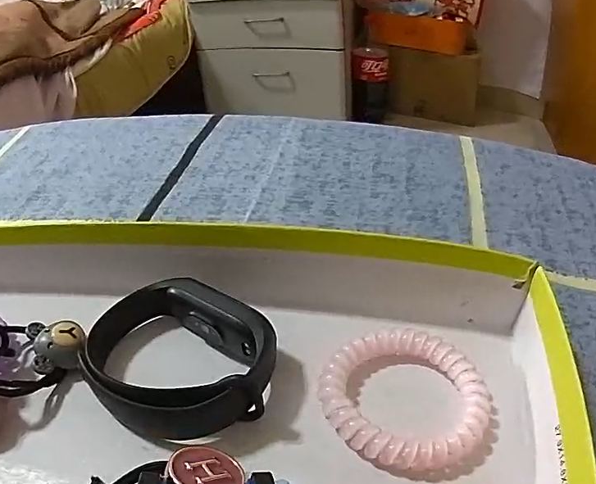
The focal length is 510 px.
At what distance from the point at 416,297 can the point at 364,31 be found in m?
1.362

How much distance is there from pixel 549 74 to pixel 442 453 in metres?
1.626

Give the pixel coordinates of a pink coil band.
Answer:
[407,408]

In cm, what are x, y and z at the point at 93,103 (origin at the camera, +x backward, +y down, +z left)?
(-92.2, -29.2, 38.4)

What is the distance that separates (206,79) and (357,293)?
1.255 metres

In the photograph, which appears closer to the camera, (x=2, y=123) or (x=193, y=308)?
(x=193, y=308)

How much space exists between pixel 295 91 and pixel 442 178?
1.111 m

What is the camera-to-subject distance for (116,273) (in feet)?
0.619

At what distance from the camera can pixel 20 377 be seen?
5.88 inches

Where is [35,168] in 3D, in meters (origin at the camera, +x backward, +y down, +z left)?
(-0.294, -0.055, 0.164)

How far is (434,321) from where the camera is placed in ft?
0.584

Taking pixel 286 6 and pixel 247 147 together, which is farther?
pixel 286 6

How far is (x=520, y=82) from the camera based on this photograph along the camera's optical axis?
1544 millimetres

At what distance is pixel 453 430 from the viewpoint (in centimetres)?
14.0

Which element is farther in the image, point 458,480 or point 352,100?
point 352,100

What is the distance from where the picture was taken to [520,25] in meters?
1.430

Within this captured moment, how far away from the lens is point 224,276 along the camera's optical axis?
7.18 inches

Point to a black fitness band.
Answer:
(181, 359)

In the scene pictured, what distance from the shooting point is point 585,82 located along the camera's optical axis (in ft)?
3.459
